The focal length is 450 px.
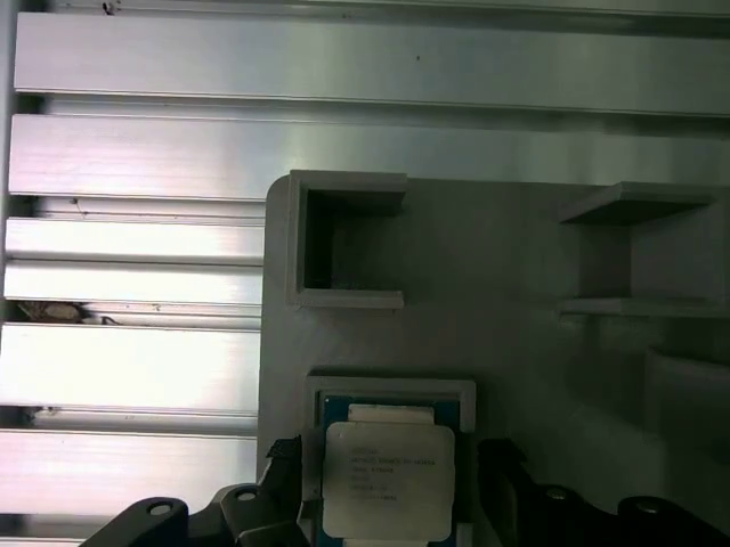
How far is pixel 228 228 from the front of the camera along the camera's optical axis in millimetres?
170

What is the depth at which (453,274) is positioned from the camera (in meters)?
0.16

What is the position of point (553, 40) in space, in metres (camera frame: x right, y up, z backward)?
(0.073, 0.093, -0.173)

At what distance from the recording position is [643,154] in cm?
17.2

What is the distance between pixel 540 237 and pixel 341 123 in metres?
0.09

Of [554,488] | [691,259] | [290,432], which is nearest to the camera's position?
[554,488]

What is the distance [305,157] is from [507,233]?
0.08 metres

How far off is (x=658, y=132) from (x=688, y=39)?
0.126ft

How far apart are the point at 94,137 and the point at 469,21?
0.15 m

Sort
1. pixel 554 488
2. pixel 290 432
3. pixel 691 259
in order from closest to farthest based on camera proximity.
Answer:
1. pixel 554 488
2. pixel 691 259
3. pixel 290 432

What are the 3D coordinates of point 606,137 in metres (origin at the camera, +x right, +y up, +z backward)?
(0.093, 0.055, -0.172)

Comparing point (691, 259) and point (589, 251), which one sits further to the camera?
point (589, 251)

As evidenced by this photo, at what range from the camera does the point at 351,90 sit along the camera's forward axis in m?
0.17

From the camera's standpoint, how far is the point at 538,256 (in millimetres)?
164

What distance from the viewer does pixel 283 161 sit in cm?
17.1

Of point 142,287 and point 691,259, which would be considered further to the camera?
point 142,287

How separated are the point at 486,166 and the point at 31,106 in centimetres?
17.8

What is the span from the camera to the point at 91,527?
16.9 centimetres

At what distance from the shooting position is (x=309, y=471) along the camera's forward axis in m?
0.15

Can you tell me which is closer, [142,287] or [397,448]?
[397,448]

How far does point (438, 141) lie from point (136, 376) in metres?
0.14

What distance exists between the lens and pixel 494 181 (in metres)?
0.17

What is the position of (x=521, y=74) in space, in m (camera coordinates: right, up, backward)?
(0.061, 0.079, -0.173)
